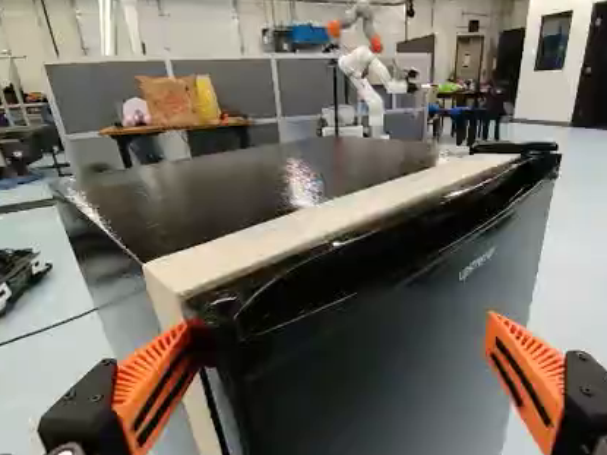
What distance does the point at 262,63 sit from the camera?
10.164 ft

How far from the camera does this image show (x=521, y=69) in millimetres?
6701

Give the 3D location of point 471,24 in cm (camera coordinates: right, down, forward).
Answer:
(346.4, -418.3, 699.0)

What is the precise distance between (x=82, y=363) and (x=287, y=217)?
145.9cm

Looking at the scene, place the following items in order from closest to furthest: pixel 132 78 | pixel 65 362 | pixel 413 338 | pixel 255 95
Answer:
pixel 413 338
pixel 65 362
pixel 132 78
pixel 255 95

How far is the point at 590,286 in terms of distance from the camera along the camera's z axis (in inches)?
58.08

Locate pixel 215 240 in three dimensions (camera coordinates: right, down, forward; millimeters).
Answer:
(-53, 9, 221)

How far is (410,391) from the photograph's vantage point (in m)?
0.266

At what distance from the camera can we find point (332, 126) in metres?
2.879

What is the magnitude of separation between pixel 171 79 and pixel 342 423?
2.580 meters

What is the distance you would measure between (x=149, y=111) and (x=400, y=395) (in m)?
2.591

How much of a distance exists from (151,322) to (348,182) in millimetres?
201

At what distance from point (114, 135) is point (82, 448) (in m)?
2.727

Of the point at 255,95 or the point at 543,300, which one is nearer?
the point at 543,300

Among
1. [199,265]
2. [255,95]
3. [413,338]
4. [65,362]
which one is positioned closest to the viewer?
[199,265]

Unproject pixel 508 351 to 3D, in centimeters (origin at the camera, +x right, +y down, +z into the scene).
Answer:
(9.0, 5.5, 14.1)

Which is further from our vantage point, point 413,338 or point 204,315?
point 413,338

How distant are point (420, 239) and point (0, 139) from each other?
5.730 metres

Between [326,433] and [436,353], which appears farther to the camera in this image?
[436,353]

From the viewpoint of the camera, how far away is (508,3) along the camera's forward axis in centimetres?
685.5

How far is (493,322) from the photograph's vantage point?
0.158 metres

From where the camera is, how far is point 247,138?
3086 millimetres

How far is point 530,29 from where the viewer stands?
251.47 inches
